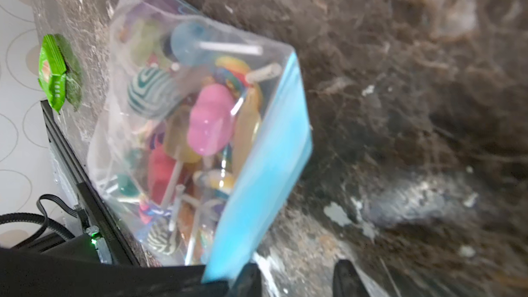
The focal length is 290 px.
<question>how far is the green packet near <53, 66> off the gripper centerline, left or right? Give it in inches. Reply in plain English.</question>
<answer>The side offset from the fingertips to the green packet near <53, 66> works out to 11 in to the left.</answer>
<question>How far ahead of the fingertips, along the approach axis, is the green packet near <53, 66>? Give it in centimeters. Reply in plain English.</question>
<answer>The approach depth from the fingertips to the green packet near <53, 66> is about 25 cm.</answer>
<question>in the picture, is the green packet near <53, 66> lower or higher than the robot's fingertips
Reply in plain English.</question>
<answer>The green packet near <53, 66> is higher in the picture.</answer>
